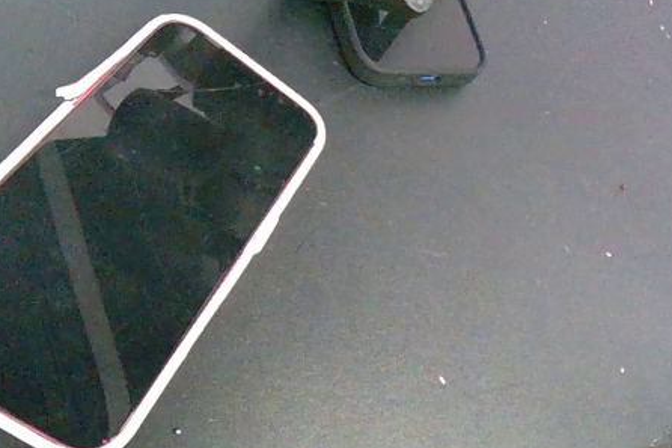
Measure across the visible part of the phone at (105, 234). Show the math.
True size ≈ 7.5 cm
Opposite edges: (1, 163), (215, 310)
Apparent size = √((215 - 1)² + (310 - 163)²) = 260 px
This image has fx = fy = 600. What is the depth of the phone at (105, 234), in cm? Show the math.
Distance from the camera = focal length · true size / apparent size = 600 · 7.5 / 260 = 17.3 cm
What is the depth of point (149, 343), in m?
0.179
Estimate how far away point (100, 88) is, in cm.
19.3
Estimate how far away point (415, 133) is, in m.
0.266
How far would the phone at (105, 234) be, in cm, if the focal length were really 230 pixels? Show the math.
Distance from the camera = focal length · true size / apparent size = 230 · 7.5 / 260 = 6.6 cm
